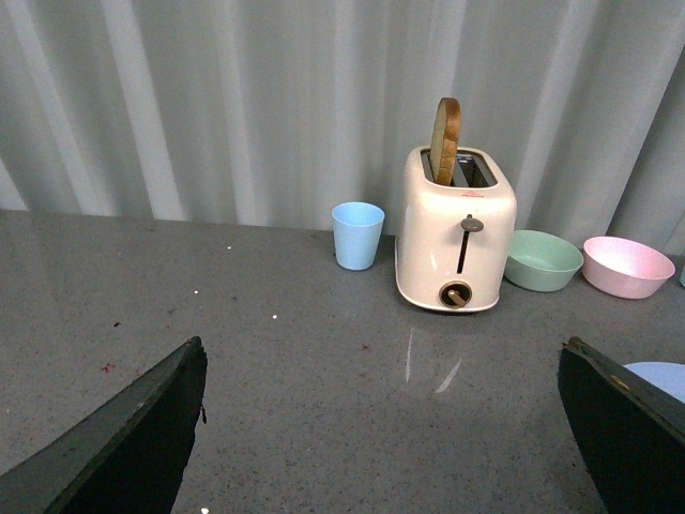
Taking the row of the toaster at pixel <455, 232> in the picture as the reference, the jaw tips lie below it.
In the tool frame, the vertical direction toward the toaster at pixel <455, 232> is down.
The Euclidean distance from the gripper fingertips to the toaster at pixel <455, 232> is 41.5 cm.
